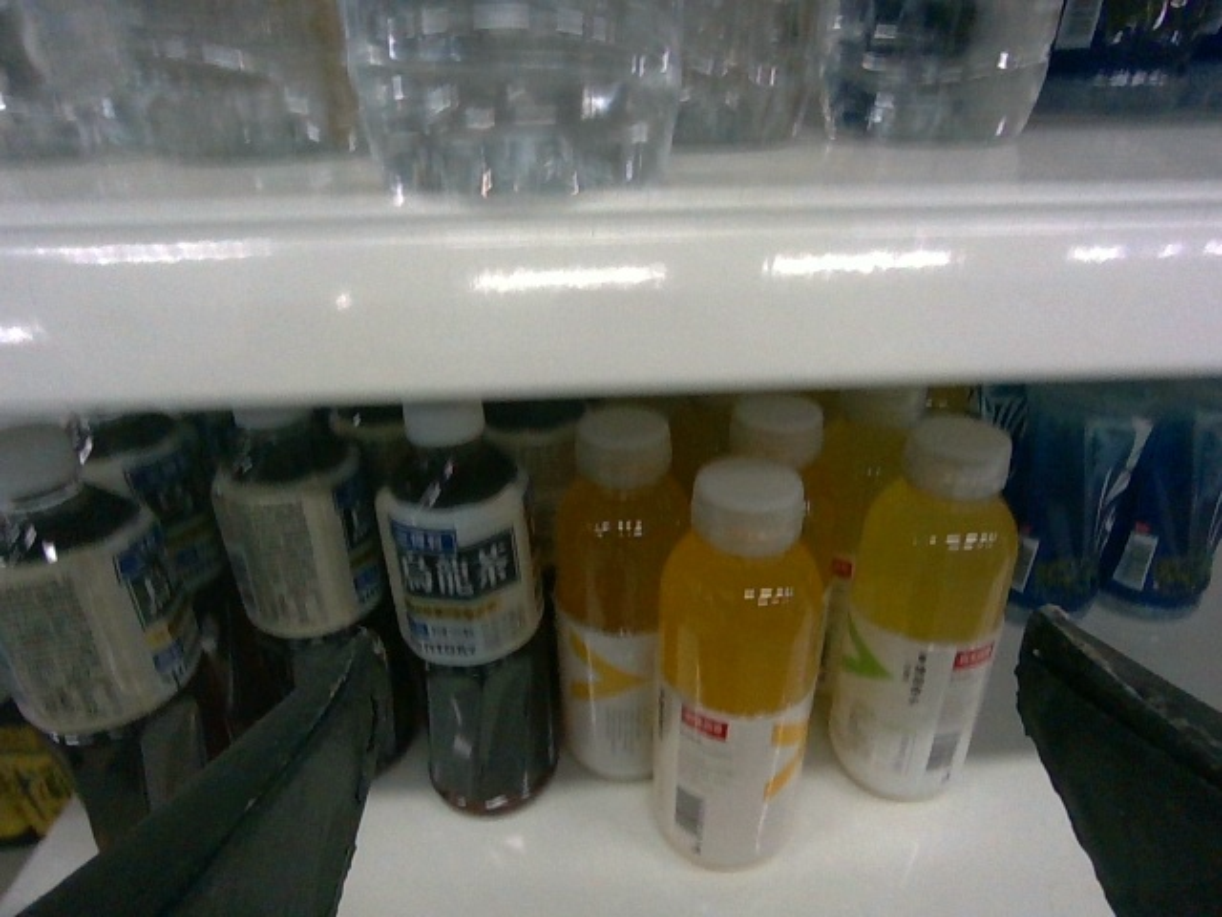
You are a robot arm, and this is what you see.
Q: gripper aperture needed for the orange drink bottles?
a: 3.6 cm
b: 11.5 cm
c: 6.4 cm
d: 20.6 cm
A: c: 6.4 cm
